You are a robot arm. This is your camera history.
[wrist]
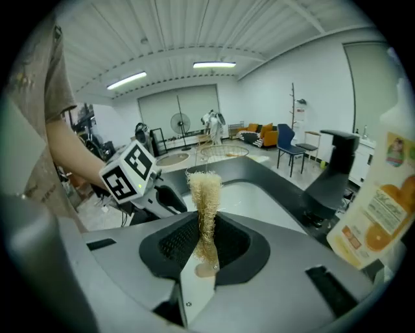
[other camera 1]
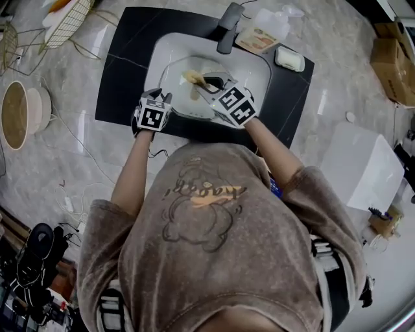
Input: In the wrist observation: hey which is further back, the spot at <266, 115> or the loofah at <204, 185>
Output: spot at <266, 115>
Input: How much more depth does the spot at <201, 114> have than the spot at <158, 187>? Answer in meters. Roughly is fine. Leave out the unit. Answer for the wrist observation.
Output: 3.8
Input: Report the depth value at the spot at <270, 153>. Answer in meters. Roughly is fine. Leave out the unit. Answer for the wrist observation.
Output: 2.3
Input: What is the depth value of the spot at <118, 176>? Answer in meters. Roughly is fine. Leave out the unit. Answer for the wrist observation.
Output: 0.1
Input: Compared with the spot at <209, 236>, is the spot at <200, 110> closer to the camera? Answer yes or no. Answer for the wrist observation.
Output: No.
